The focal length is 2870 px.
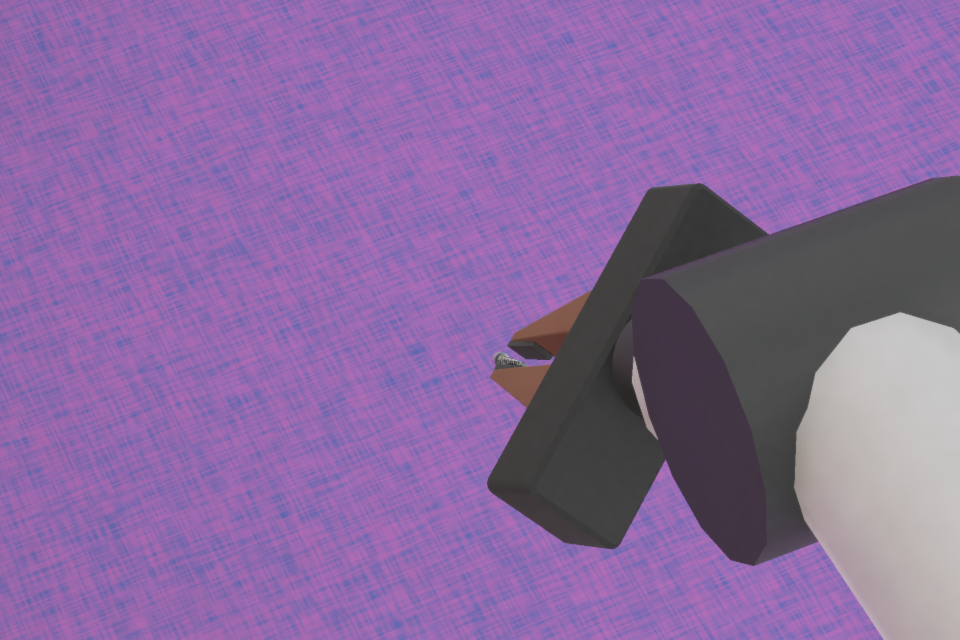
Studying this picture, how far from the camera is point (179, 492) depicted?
2193 mm

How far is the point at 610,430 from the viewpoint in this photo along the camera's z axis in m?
0.996

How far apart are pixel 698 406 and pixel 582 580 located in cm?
127.5

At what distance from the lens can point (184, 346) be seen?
2.275m

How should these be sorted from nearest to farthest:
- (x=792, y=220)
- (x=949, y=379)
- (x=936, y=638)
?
(x=936, y=638)
(x=949, y=379)
(x=792, y=220)

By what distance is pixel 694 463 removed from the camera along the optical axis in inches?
35.75

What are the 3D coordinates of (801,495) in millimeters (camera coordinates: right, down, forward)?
(95, 52, 849)

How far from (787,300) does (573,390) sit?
0.151 meters

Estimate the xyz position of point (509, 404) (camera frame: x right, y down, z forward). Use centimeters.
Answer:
(2.3, 6.6, 224.4)

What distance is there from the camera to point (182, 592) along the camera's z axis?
2.141 metres

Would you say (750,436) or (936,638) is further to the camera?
(750,436)

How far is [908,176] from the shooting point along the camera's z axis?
2.383 metres

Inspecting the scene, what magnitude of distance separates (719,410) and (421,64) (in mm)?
1609

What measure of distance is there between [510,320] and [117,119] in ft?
1.278

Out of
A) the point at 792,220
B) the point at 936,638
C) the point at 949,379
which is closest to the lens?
the point at 936,638

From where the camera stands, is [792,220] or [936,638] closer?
[936,638]

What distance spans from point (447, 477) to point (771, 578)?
259 mm

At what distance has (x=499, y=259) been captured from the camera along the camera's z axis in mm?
2329

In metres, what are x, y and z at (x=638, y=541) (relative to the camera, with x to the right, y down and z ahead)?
(0.120, 0.167, 2.170)

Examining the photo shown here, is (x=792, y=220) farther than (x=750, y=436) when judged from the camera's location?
Yes

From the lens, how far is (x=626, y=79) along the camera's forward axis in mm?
2444

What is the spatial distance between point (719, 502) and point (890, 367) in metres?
0.086

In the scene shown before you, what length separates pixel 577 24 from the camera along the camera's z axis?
8.140ft
